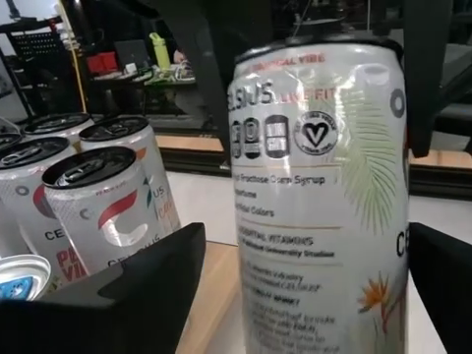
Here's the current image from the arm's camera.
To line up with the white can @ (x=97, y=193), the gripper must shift left.
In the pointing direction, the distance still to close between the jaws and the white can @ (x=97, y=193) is 69mm.
